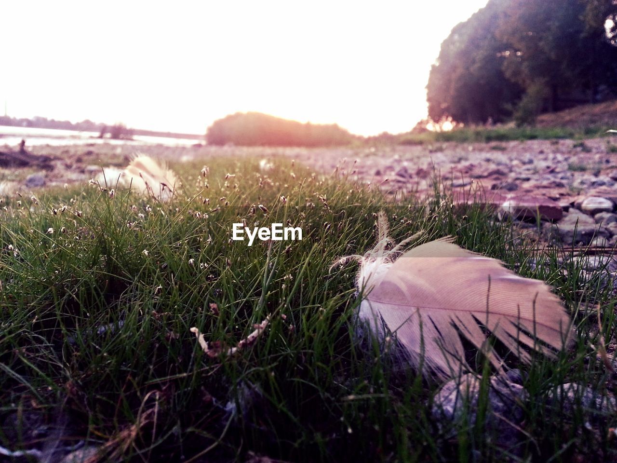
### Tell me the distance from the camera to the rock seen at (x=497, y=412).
about 21.7 cm

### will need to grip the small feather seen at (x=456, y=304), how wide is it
about 5.1 cm

